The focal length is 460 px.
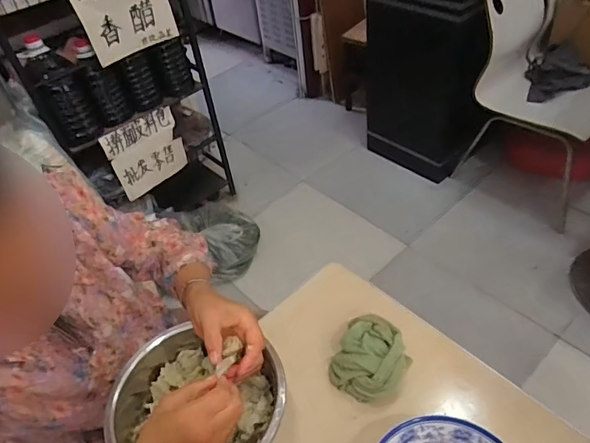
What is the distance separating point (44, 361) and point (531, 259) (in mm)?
1625

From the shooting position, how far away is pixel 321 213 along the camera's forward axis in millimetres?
2307

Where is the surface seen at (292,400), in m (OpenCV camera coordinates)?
(-0.004, 0.277, 0.713)

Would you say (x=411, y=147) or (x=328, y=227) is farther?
(x=328, y=227)

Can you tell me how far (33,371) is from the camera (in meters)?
0.69

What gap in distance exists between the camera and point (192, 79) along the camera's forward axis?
1.70 metres

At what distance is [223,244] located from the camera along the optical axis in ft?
5.79

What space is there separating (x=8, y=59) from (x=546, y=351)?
73.29 inches

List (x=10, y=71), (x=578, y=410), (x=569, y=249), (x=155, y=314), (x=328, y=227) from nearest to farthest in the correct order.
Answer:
(x=155, y=314), (x=10, y=71), (x=578, y=410), (x=569, y=249), (x=328, y=227)

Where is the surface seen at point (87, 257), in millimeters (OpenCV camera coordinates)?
(-340, 59, 761)

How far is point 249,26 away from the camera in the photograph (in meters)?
2.70

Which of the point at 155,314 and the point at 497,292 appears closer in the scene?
the point at 155,314

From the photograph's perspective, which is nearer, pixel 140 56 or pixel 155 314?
pixel 155 314

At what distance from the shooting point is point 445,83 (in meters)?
1.79

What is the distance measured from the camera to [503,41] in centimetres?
159.4

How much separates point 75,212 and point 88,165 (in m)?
0.98

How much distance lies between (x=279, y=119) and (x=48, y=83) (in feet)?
4.87

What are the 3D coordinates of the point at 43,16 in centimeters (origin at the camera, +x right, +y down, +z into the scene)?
(-69.0, -56.0, 128.3)

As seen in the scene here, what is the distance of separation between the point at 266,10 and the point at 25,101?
153.8 cm

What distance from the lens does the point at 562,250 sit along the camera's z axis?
5.479ft

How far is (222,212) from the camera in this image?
73.64 inches

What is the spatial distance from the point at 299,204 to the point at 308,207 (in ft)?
0.15

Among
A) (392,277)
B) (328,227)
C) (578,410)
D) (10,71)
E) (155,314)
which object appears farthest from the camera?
(328,227)
